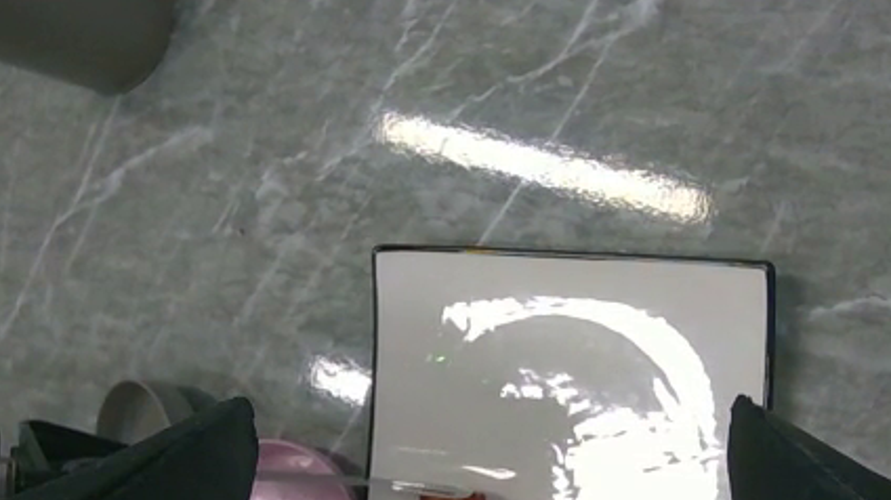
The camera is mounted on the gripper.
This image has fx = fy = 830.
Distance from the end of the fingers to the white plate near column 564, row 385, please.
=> 10.7in away.
